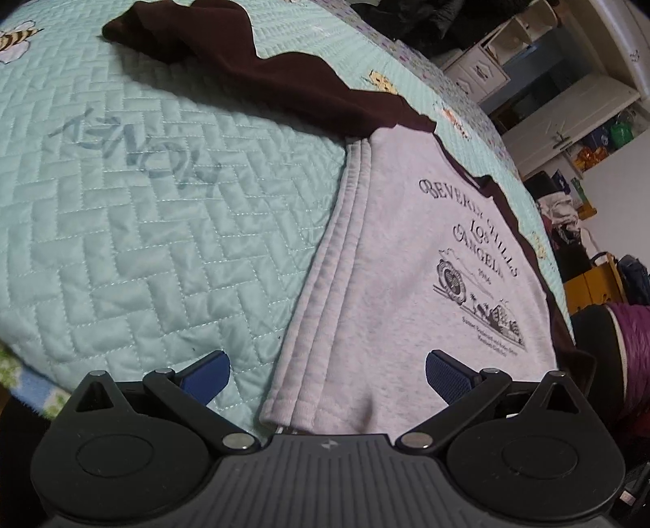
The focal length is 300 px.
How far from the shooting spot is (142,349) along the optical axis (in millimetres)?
121

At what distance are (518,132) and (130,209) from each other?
3.716 m

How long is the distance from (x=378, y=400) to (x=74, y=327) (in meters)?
0.172

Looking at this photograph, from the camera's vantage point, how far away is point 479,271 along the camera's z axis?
0.337 meters

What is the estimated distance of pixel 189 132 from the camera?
0.602 feet

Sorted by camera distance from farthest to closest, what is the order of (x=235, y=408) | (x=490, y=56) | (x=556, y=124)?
(x=556, y=124), (x=490, y=56), (x=235, y=408)

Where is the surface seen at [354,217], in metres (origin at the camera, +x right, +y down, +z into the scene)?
(0.019, -0.050, 0.232)

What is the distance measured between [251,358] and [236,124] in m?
0.181

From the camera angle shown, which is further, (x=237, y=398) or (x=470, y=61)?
(x=470, y=61)

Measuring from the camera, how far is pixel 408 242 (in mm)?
270

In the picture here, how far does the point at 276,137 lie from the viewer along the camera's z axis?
0.234 meters

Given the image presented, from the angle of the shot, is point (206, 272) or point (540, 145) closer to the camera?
point (206, 272)

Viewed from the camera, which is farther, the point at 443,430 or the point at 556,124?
the point at 556,124

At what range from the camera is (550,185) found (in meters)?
1.540

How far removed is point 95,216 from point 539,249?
879 mm

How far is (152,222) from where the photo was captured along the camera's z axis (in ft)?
0.473

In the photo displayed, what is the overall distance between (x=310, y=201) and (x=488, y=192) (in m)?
0.437

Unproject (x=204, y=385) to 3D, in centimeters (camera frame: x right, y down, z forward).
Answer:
(-4.8, 4.0, 10.8)

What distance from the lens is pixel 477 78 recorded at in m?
1.840

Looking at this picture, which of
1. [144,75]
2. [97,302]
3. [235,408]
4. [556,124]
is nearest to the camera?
[97,302]

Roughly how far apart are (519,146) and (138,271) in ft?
11.275

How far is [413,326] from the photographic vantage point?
22.5 cm

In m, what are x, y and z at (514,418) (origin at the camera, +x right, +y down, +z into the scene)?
(0.047, 0.034, 0.061)
